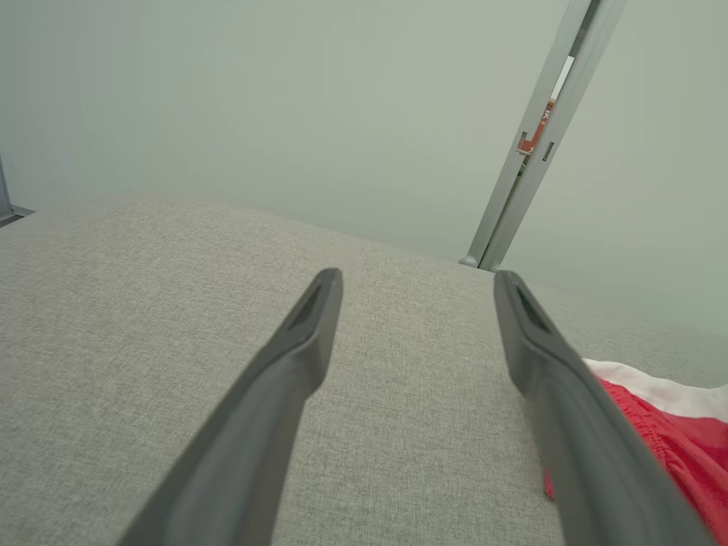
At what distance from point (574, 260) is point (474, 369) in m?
0.56

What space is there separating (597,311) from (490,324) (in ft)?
0.58

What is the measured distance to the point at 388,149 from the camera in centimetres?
66.8

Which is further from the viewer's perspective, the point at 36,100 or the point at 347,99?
the point at 36,100

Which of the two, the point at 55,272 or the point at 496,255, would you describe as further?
the point at 496,255

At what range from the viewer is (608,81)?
1.812ft

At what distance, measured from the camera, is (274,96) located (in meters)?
0.65

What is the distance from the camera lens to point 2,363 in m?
0.23

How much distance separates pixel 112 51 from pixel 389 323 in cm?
70.6

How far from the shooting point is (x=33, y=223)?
36.0cm

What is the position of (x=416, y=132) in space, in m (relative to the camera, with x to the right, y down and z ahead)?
(0.093, -0.248, 0.644)

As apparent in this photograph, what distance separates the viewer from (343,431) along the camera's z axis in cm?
22.4

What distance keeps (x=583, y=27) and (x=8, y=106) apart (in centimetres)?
104.0

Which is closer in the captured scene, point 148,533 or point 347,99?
point 148,533

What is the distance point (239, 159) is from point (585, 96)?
0.62m

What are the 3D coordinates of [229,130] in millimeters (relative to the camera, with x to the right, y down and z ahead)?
(-241, -260, 696)

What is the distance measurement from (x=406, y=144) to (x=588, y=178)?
338mm

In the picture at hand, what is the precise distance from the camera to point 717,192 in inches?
23.88

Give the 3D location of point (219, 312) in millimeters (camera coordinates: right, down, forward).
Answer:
(-104, 28, 287)

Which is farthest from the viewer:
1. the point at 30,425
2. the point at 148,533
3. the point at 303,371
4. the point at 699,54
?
the point at 699,54

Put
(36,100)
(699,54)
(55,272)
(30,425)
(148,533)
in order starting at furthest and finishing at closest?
1. (36,100)
2. (699,54)
3. (55,272)
4. (30,425)
5. (148,533)

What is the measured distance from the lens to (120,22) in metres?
0.63

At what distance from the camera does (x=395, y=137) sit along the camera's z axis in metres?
0.65
